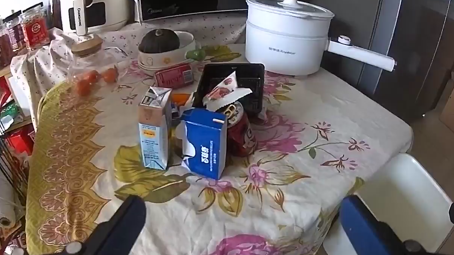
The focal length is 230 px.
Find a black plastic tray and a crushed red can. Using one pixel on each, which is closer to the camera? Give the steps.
Black plastic tray: pixel (249, 74), depth ≈ 41.1 cm
Crushed red can: pixel (243, 142), depth ≈ 32.9 cm
Depths: 32.9 < 41.1
Answer: crushed red can
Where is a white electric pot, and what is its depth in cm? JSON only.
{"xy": [286, 32], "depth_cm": 49.2}
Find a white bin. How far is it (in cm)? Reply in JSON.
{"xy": [402, 195], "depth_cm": 47.3}
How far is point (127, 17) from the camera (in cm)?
62.9
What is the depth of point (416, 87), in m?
0.757
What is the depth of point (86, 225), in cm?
24.8
